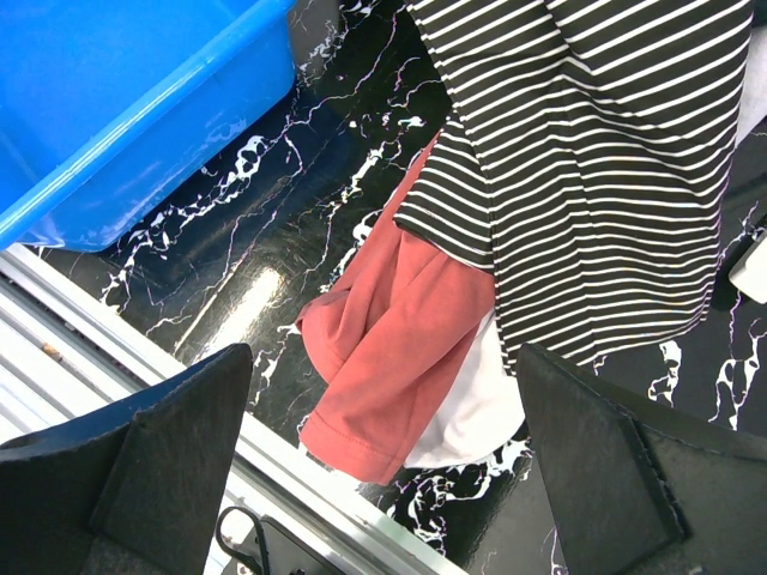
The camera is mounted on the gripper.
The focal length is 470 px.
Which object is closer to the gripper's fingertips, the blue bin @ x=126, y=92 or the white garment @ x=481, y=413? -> The white garment
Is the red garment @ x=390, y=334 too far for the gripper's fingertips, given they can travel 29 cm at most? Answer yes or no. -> No
